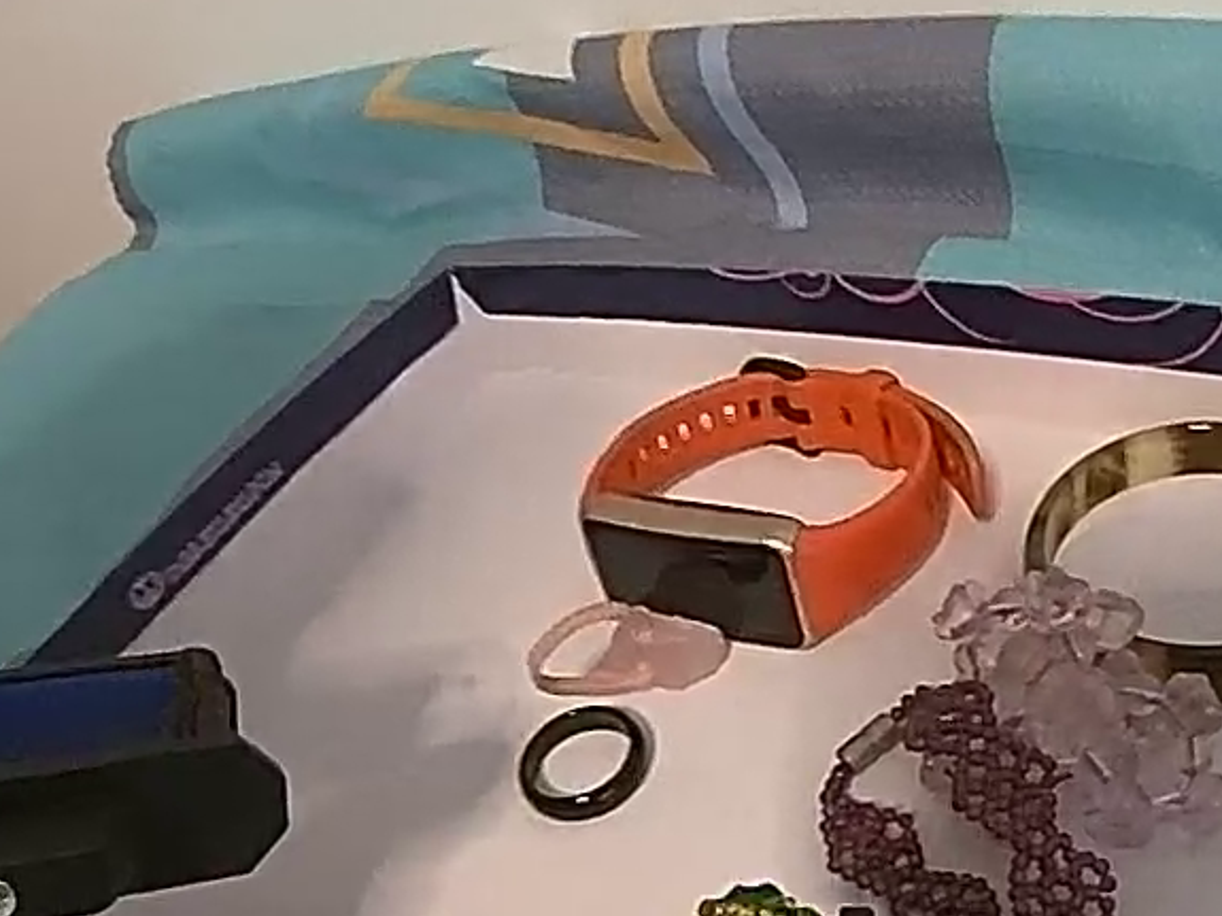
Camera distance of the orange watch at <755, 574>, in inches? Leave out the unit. 8.3
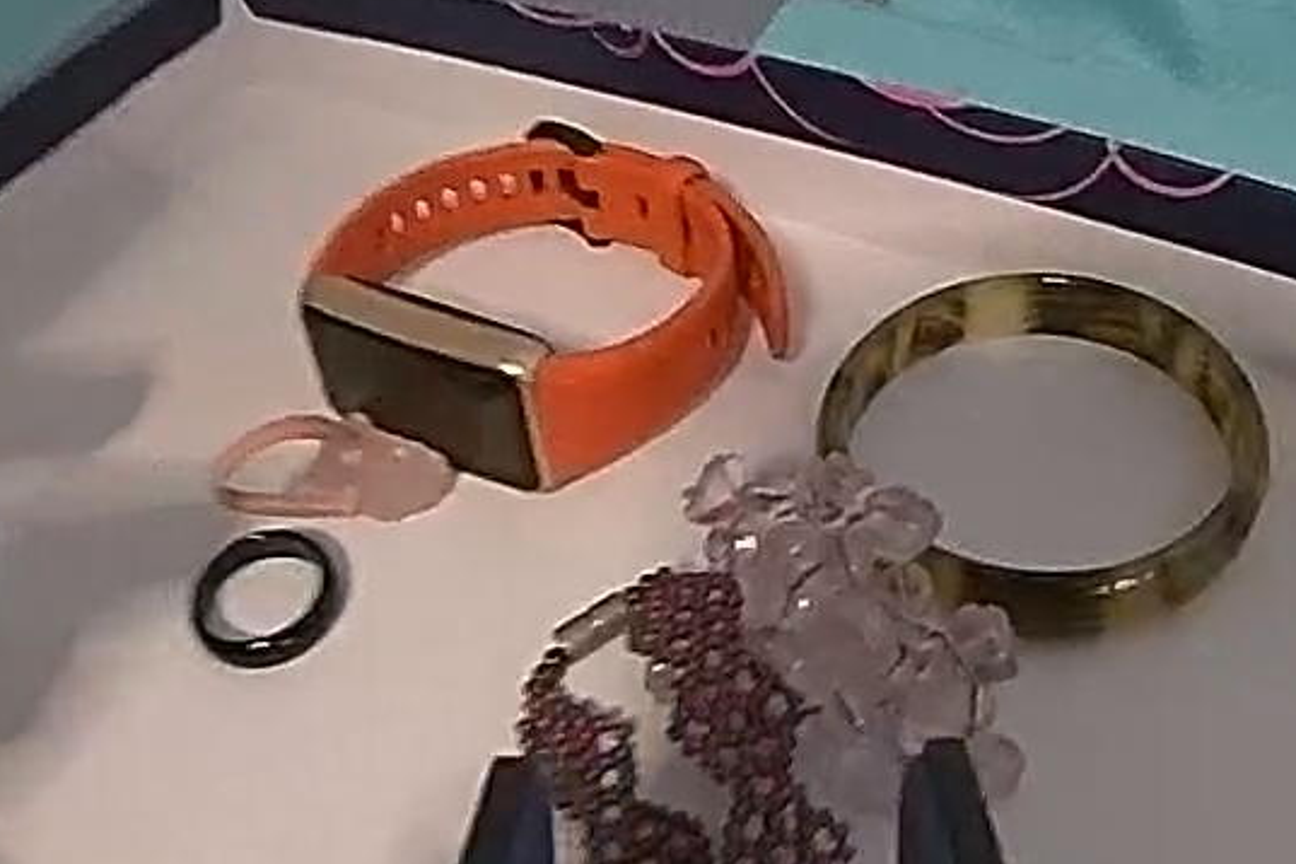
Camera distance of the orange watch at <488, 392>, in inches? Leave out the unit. 7.7
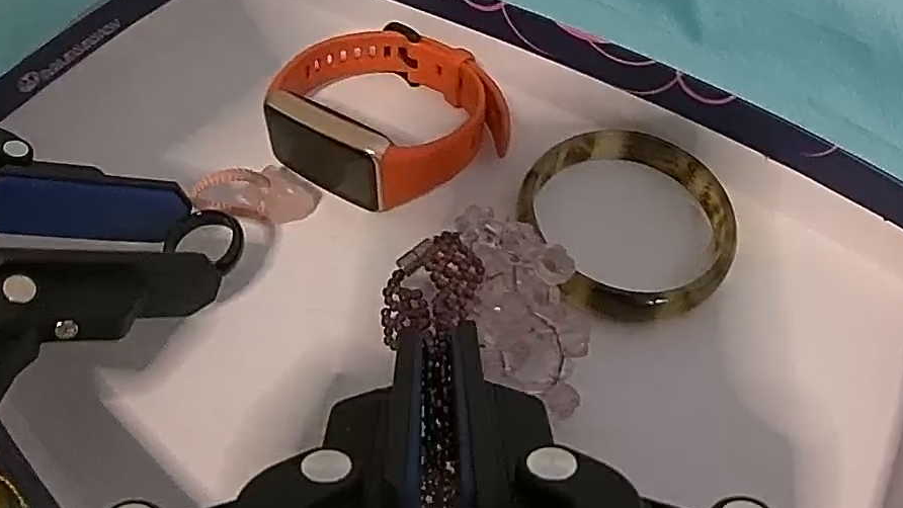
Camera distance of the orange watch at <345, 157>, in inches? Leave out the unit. 6.3
